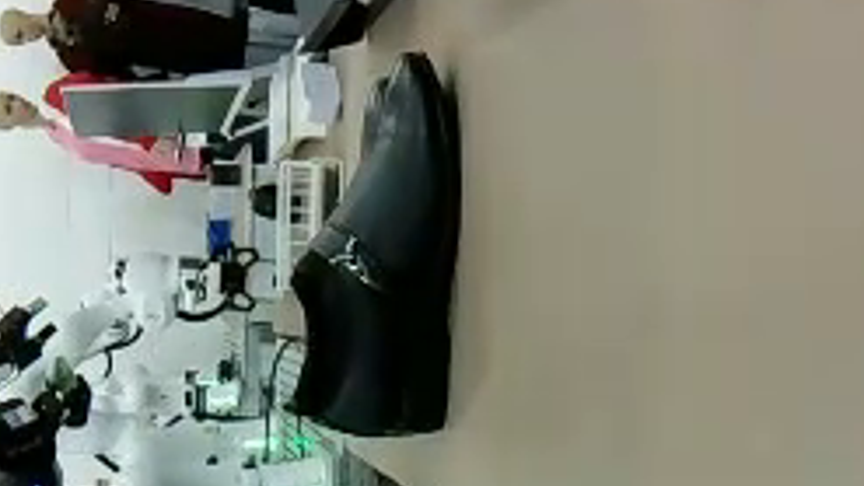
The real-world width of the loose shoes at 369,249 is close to 3.9 inches.
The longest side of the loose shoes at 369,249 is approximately 10.4 inches.
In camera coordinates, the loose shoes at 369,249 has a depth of 33.8 inches.
